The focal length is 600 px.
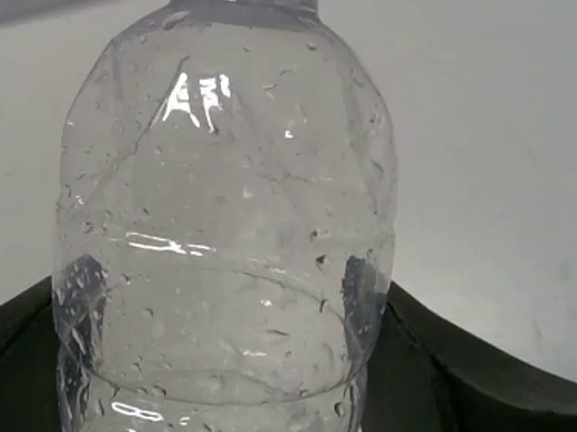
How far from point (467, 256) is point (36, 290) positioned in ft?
1.027

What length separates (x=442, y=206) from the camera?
39.5cm

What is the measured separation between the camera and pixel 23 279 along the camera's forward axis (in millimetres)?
457

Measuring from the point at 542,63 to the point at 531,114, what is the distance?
0.038 metres

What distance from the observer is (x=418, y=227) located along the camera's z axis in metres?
0.395

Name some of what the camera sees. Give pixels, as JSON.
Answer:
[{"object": "plain clear bottle", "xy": [215, 273]}]

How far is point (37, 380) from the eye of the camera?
4.04 inches

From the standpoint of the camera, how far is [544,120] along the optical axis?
396mm

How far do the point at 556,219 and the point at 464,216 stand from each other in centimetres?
5.3

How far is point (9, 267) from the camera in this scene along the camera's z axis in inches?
18.26

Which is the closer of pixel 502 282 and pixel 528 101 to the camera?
pixel 502 282

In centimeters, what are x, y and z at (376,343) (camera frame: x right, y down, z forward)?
(1.7, 2.5, 11.9)

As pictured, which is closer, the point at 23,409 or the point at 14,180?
the point at 23,409

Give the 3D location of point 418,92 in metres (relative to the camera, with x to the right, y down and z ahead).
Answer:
(0.090, -0.086, 0.423)

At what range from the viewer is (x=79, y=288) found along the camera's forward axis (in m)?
0.121

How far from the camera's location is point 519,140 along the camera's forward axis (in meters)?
0.396

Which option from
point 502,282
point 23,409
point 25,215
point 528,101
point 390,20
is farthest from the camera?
point 25,215

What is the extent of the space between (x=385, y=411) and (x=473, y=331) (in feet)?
0.913
